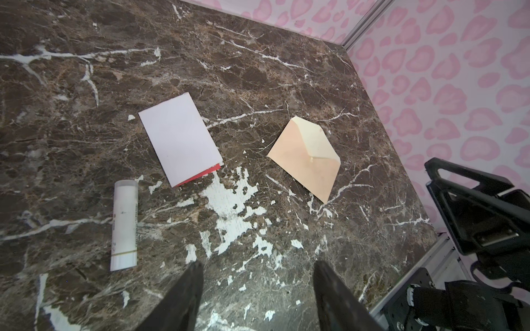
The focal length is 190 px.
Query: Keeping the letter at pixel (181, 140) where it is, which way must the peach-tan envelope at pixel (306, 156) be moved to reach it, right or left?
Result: Left
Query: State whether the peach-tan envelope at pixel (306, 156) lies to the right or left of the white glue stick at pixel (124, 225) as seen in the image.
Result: Right
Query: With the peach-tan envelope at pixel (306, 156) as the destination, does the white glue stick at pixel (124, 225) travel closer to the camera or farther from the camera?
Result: Farther
